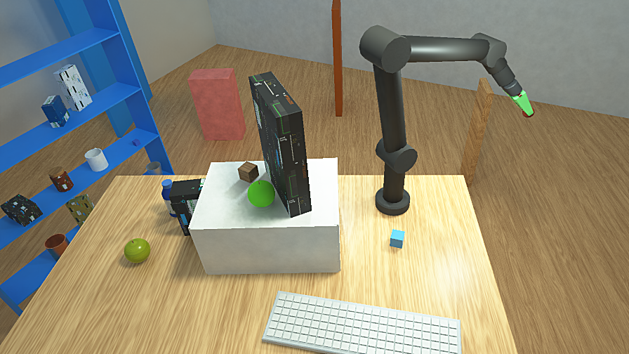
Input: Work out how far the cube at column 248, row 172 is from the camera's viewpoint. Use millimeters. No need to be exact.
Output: ~1058 mm.
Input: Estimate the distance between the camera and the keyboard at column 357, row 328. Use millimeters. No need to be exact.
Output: ~925 mm.
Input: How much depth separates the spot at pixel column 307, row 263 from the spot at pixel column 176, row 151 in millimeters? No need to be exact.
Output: ~1795 mm.
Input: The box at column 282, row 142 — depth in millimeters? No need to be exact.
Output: ~832 mm.
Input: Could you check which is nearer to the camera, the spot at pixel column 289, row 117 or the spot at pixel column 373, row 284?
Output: The spot at pixel column 289, row 117.
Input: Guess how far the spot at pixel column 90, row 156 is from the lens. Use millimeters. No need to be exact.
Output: ~1848 mm.
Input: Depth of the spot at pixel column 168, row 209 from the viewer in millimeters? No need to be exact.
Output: ~1241 mm.
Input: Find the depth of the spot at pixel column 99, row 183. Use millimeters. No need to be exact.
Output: ~2619 mm.
